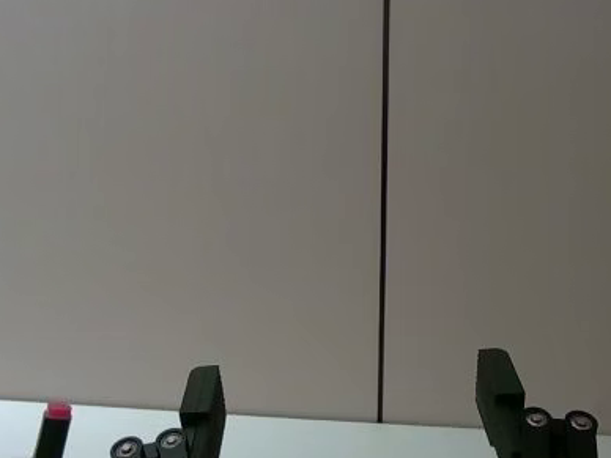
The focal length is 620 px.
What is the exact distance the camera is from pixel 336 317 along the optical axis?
50.1cm

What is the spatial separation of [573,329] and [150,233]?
337mm

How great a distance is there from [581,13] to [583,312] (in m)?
0.222

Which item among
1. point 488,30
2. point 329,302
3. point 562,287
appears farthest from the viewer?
point 329,302

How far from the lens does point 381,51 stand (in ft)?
1.327

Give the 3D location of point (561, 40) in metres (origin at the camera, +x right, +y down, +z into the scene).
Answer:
(0.163, -0.121, 0.381)

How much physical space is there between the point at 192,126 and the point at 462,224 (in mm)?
208

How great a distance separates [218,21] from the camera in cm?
41.4

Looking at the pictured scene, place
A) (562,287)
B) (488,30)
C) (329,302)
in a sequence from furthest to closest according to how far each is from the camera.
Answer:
(329,302) → (562,287) → (488,30)

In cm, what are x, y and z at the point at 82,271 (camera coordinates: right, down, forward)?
(-18.3, 3.5, 52.3)

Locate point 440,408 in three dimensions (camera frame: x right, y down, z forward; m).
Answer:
(0.113, 0.150, 0.524)

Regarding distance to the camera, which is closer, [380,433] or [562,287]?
[562,287]

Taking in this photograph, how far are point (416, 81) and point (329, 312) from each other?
197 mm

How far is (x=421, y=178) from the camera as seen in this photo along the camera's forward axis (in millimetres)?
439

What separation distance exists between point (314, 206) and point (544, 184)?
165 millimetres

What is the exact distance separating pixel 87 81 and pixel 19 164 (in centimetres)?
9.4

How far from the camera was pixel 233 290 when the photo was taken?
1.660ft

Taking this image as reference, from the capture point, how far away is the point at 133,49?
1.420 feet

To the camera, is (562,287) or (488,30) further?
(562,287)

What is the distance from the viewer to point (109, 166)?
47.6 centimetres

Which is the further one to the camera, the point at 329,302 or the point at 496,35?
the point at 329,302

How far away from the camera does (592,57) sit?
15.03 inches

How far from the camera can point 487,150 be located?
0.421m
